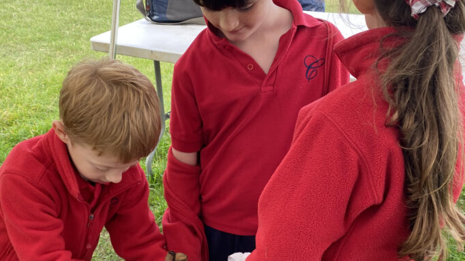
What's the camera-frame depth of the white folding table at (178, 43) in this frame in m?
Approx. 2.63 meters.

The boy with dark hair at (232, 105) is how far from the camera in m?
Approx. 1.46 meters.

